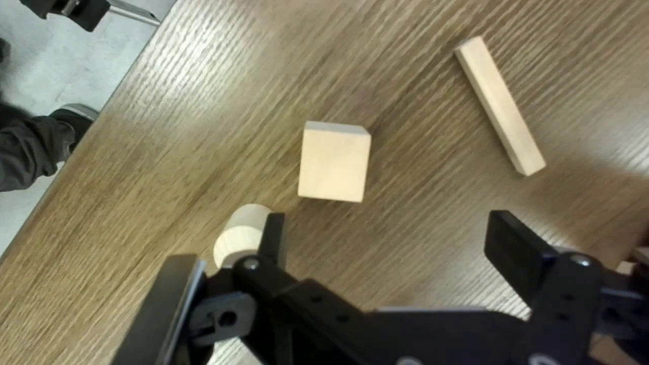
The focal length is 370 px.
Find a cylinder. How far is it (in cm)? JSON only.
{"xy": [241, 236], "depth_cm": 17.6}
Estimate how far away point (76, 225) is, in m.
0.208
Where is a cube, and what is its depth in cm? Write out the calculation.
Location: (335, 165)
Endpoints: (300, 158), (368, 165)
Size in pixels = √((368 - 300)² + (165 - 158)²) = 68 px
Physical size ≈ 3.0 cm
Distance from the camera = focal length · physical size / size in pixels = 370 · 3.0 / 68 = 16.3 cm
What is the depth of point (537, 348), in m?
0.072
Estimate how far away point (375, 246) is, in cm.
20.9
